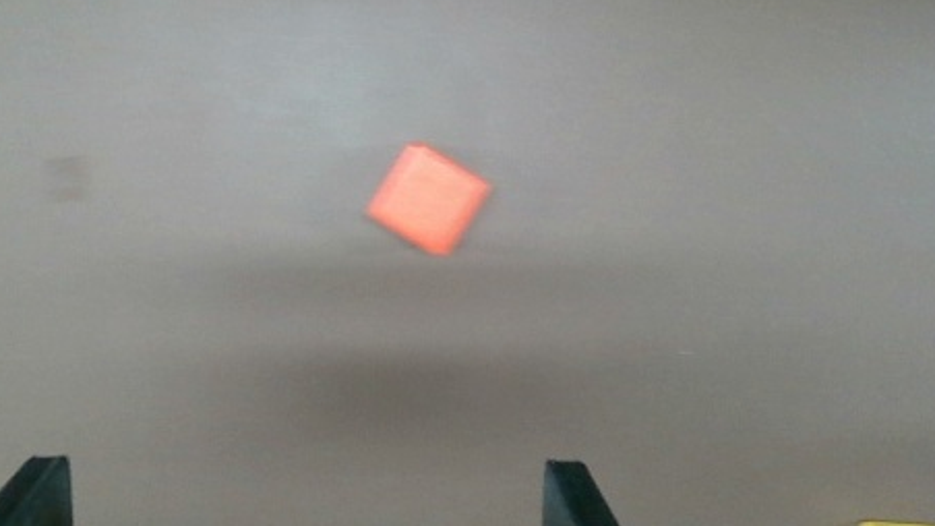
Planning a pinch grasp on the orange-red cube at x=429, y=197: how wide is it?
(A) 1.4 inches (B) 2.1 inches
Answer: B
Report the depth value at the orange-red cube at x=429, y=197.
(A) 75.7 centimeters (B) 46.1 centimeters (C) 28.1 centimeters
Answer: B
